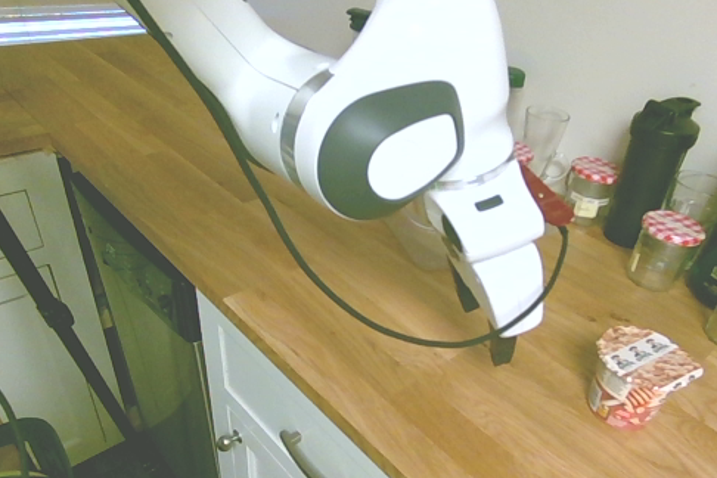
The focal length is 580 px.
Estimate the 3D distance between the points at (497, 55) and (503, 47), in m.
0.010
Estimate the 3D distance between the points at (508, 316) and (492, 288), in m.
0.031
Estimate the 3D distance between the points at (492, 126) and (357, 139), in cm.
12.0
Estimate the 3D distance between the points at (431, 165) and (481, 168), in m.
0.069
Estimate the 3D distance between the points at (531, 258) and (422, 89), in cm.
15.2
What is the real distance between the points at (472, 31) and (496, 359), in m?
0.301
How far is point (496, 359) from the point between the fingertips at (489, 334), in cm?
5.2
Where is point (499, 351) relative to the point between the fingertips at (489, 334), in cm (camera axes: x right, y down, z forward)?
0.0, 1.3, -5.8
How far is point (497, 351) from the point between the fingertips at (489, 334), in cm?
6.0
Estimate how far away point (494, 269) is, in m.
0.430
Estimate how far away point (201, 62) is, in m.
0.380
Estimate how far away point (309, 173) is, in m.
0.368
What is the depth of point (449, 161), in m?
0.378
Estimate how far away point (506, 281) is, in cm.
43.2
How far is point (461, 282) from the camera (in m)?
0.603
